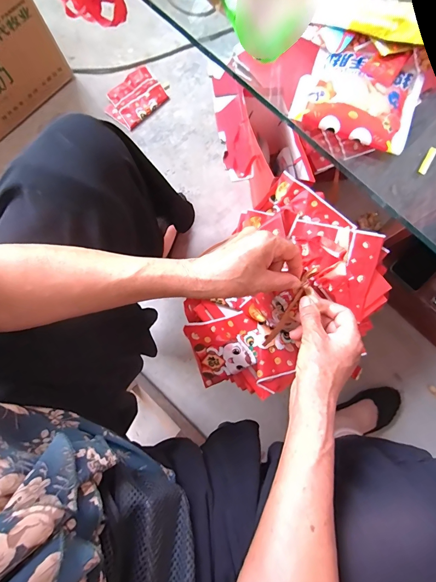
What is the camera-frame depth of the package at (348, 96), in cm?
32.6
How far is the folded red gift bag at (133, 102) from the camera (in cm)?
86.7
